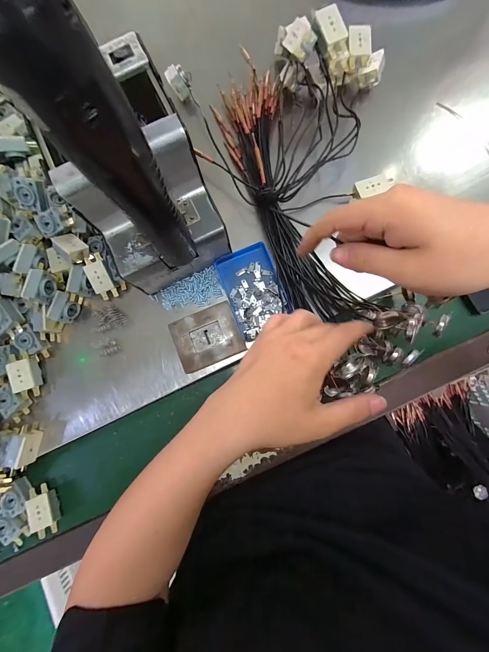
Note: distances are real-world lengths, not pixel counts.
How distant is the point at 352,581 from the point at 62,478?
0.355 metres

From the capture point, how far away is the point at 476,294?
33.4 cm

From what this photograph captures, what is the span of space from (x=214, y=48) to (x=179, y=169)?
0.406 m

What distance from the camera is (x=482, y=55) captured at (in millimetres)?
468

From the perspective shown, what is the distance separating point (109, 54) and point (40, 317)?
286 millimetres

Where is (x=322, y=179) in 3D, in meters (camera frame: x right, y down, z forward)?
(0.124, -0.232, 0.414)

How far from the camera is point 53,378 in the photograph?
0.348 meters

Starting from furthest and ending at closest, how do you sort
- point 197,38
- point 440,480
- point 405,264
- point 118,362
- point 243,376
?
point 440,480
point 197,38
point 118,362
point 243,376
point 405,264

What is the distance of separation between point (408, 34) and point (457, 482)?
43.56 inches

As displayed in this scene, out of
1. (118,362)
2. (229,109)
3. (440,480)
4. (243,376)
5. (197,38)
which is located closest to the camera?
(243,376)

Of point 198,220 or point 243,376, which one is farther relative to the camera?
point 198,220

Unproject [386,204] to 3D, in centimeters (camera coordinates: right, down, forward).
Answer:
(9.2, -7.9, 17.0)

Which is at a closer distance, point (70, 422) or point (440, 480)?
point (70, 422)

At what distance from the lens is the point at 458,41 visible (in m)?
0.474

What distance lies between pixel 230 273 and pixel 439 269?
9.05 inches

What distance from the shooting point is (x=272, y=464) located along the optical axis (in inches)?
13.14

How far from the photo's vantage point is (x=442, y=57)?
1.625 ft

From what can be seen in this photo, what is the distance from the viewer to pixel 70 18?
0.284ft

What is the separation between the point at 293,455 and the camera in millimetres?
334

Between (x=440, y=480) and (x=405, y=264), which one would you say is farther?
(x=440, y=480)

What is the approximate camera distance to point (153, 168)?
15.5 centimetres

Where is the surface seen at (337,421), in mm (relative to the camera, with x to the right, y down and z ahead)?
(75, 77, 211)

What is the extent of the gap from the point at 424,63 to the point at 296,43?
405 mm
